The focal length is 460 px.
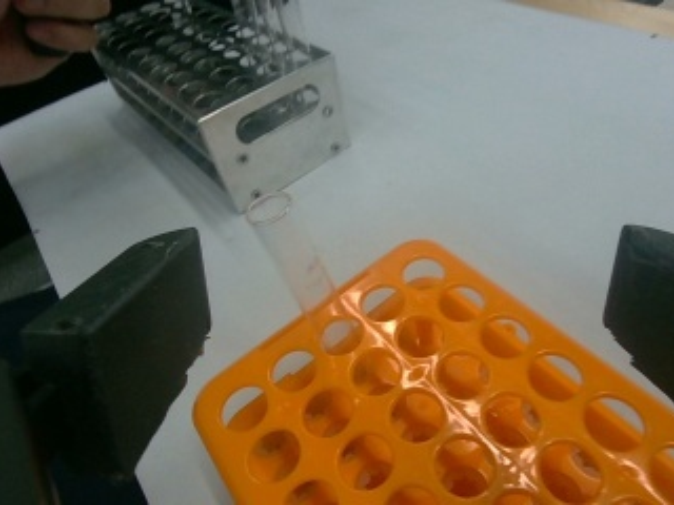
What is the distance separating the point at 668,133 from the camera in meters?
0.291

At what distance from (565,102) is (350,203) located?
18.7cm

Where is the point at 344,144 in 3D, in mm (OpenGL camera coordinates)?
(6, 81, -345)

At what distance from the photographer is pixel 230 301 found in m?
0.270

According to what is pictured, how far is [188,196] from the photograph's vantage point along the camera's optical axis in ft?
1.134

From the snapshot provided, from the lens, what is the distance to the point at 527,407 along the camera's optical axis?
149mm

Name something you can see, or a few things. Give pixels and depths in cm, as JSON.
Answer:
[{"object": "orange rack", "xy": [434, 411], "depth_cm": 15.6}]

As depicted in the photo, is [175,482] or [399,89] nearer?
[175,482]

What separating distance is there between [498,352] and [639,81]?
29.7 centimetres

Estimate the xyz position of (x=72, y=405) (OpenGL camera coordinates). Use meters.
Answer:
(-0.037, -0.022, -0.067)

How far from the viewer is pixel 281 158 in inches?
12.47

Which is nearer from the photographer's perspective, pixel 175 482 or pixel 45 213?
pixel 175 482

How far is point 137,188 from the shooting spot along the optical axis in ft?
1.198

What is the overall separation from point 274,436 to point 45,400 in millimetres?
109

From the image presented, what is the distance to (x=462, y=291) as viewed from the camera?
19.0cm

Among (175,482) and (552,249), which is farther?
(552,249)

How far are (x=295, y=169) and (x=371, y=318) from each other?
17.0 cm

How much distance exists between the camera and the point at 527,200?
0.276m
